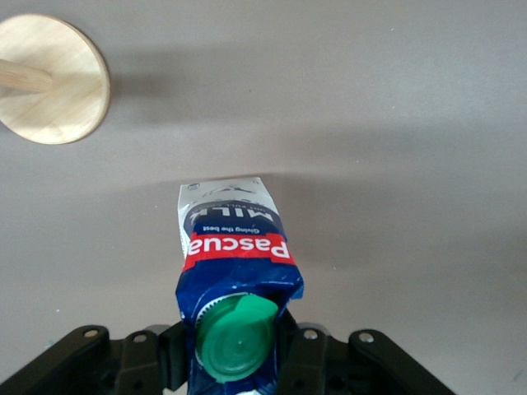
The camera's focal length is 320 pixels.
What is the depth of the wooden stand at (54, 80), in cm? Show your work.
True span ≈ 12.2 cm
Edges: (54, 18), (54, 143)
Span in the image = 143 - 18 = 125 px
Distance from the camera = focal length · true span / span in the image = 320 · 12.2 / 125 = 31.2 cm
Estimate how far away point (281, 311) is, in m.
0.132
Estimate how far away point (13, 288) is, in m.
0.385
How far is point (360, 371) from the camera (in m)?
0.097
